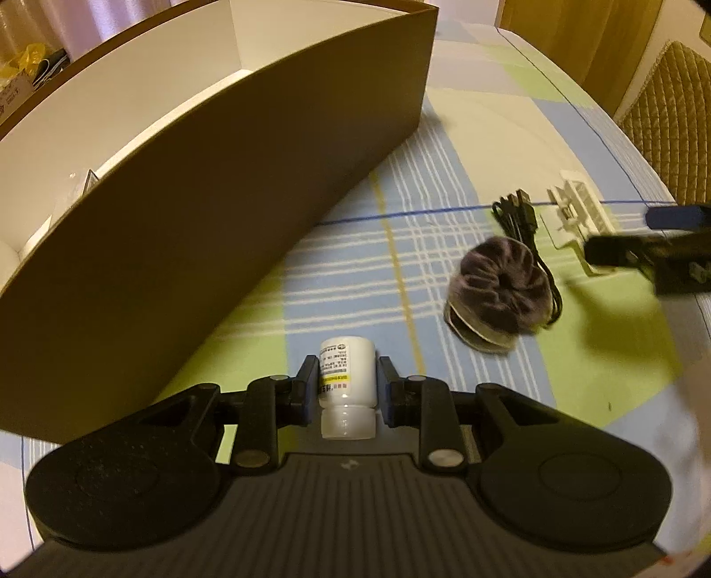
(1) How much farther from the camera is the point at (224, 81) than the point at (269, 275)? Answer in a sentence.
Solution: It's 11.6 centimetres farther away.
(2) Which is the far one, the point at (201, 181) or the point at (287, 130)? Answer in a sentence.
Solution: My answer is the point at (287, 130).
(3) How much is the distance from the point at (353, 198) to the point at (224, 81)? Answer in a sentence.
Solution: That's roughly 24.5 centimetres.
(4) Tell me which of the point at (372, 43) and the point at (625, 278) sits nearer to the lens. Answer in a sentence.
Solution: The point at (372, 43) is closer.
